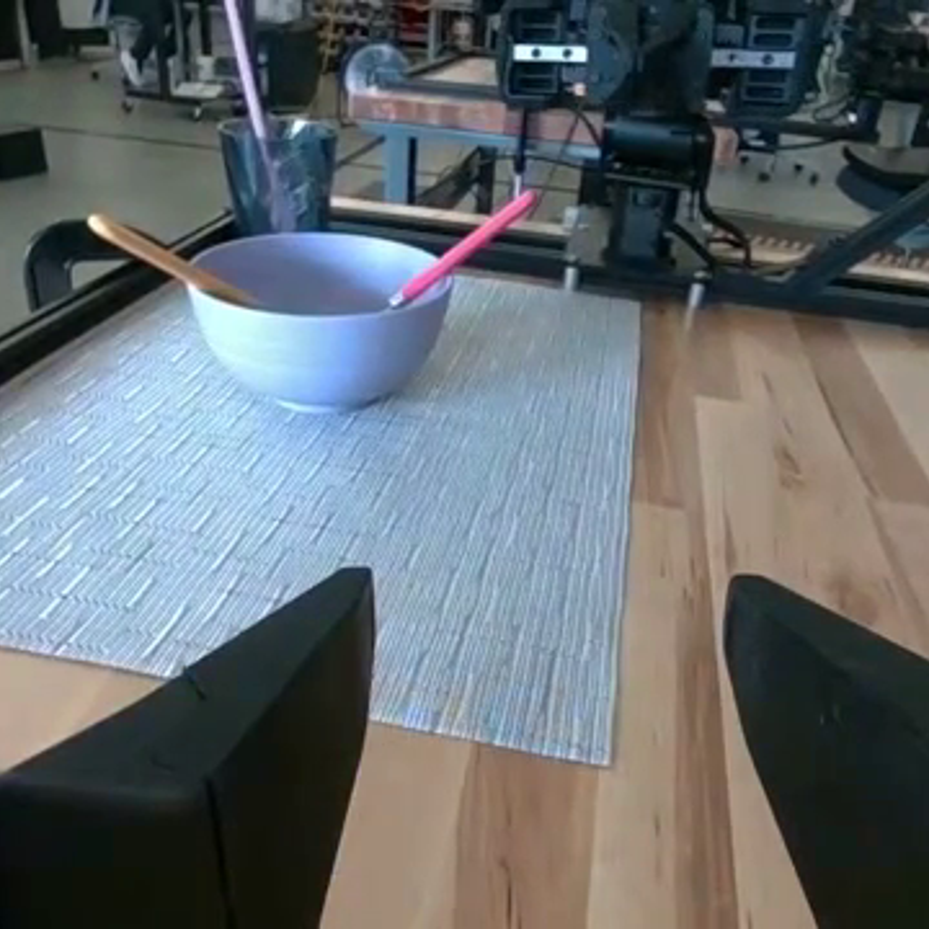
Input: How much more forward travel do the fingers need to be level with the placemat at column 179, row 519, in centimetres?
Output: 26.3 centimetres.
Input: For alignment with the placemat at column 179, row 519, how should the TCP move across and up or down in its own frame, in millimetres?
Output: Left: 157 millimetres, then down: 99 millimetres.
